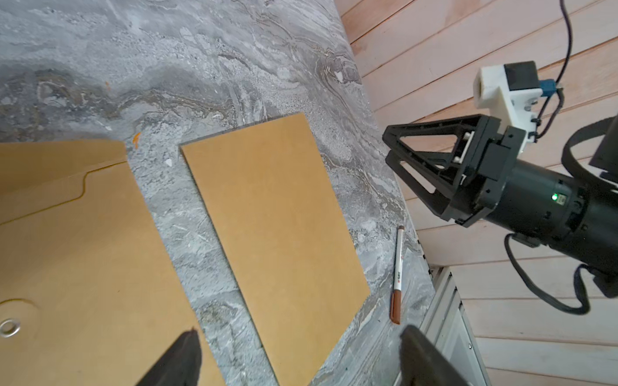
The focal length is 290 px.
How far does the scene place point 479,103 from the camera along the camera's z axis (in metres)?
0.290

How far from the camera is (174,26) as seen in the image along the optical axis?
256 mm

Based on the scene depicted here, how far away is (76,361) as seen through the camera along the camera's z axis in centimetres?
16.8

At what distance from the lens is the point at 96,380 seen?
0.173m

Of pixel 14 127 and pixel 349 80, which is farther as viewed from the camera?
pixel 349 80

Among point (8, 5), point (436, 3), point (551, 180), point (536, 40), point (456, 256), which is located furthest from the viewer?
point (456, 256)

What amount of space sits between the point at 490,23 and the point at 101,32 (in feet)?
1.719

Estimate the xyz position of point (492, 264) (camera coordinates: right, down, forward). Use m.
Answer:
(0.337, 0.121, 0.560)

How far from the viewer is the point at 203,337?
0.730ft

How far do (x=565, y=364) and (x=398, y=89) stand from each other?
54.1 cm

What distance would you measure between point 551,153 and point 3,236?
63.3 cm

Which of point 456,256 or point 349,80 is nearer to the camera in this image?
point 349,80

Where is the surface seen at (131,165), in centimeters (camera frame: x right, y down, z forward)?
(-13.0, -1.9, 20.9)

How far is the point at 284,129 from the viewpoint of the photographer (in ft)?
1.073

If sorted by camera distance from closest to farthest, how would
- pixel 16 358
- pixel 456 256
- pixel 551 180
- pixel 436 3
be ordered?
1. pixel 16 358
2. pixel 551 180
3. pixel 436 3
4. pixel 456 256

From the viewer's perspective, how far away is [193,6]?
0.905ft

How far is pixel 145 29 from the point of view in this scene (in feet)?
0.772

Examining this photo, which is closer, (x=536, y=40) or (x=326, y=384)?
(x=326, y=384)

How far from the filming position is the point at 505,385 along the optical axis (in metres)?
0.618

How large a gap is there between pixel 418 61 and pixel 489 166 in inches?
14.52

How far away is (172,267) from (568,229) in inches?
11.66

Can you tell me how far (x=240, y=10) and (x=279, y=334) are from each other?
323 mm

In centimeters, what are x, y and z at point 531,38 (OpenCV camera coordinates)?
(33.1, -21.7, 43.5)
